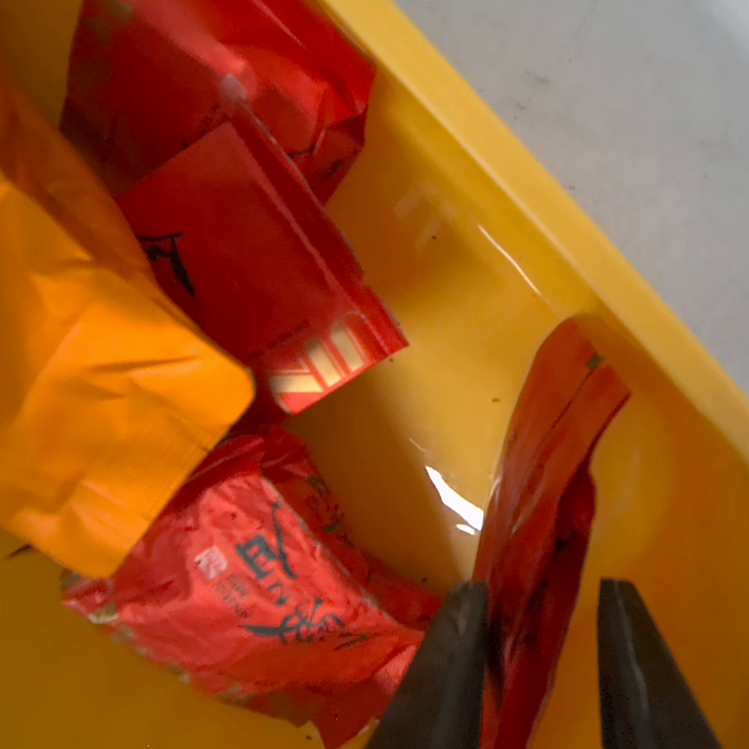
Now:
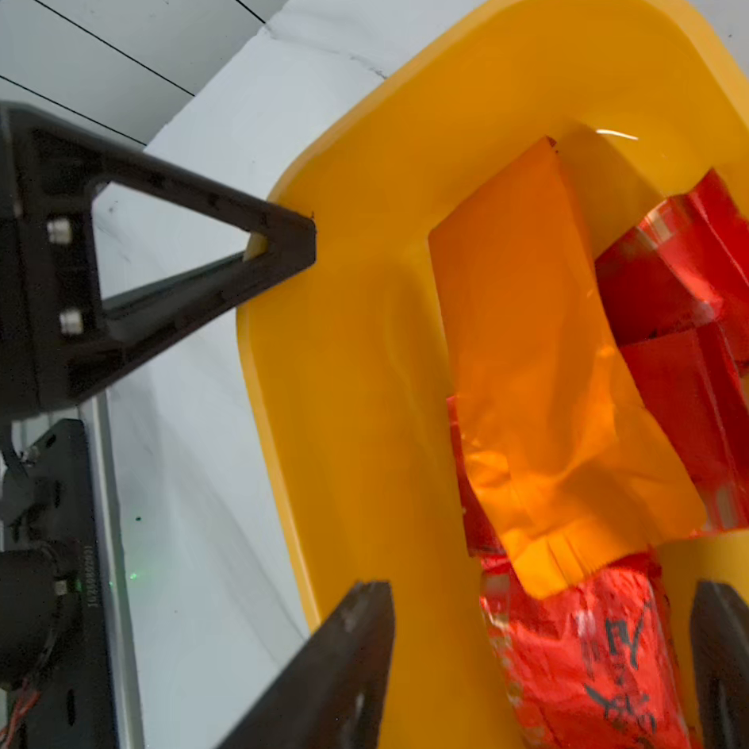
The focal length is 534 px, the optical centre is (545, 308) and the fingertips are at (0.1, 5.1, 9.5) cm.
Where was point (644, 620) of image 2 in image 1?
[280, 523]
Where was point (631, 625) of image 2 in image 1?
[270, 536]
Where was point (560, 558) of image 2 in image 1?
[104, 519]
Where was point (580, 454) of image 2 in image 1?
[38, 370]
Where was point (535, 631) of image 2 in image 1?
[155, 603]
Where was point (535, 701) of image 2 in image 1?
[205, 669]
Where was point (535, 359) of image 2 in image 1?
out of view
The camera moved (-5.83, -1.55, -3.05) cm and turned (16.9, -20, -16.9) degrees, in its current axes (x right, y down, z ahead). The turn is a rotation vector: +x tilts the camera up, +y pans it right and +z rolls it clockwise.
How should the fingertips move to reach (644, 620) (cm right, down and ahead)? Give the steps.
In image 1: (280, 523)
Lens distortion: small
With the camera's turn undone = (280, 523) rotated by (-16.9, 20, 16.9) degrees = (389, 623)
Shift in x = 389 − 644 = -255 px
Pixels from centre = 389 − 545 = -156 px
Depth = (focal length × move right − pixels from centre × move ahead) ÷ shift = (534 × (-5.83) − (-156) × (-3.05)) ÷ (-255) = (-3113.22 − 475.8) ÷ (-255) = -3589.02 ÷ (-255) = 14.1 cm
Right of the camera ≈ 2.6 cm
Down from the camera ≈ 7.7 cm
Offset = (right, down, depth) − fingertips = (2.6, 7.7, 14.1) − (0.1, 5.1, 9.5) = (2.5, 2.6, 4.6) cm
Between the fingers? no
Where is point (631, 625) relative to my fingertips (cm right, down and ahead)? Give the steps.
In image 1: (270, 536)
Lens distortion: small
With the camera's turn undone = (270, 536) rotated by (-16.9, 20, 16.9) degrees = (376, 632)
Shift in x = 376 − 631 = -255 px
Pixels from centre = 376 − 545 = -169 px
Depth = (focal length × move right − pixels from centre × move ahead) ÷ shift = (534 × (-5.83) − (-169) × (-3.05)) ÷ (-255) = (-3113.22 − 515.45) ÷ (-255) = -3628.67 ÷ (-255) = 14.2 cm
Right of the camera ≈ 2.3 cm
Down from the camera ≈ 7.9 cm
Offset = (right, down, depth) − fingertips = (2.3, 7.9, 14.2) − (0.1, 5.1, 9.5) = (2.2, 2.8, 4.7) cm
Between the fingers? no
